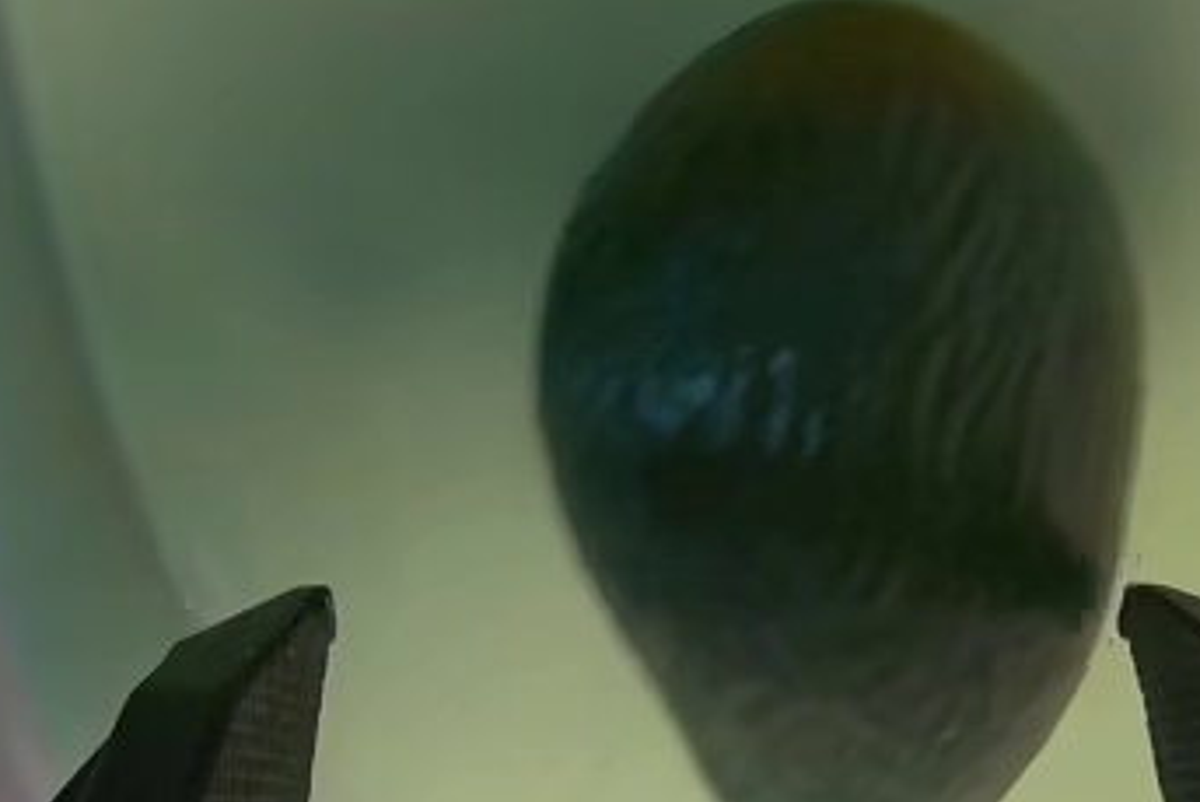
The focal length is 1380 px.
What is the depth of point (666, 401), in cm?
12.1
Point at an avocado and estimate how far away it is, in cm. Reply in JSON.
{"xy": [848, 432], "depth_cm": 11.7}
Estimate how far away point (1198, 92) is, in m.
0.152
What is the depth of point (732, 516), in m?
0.122
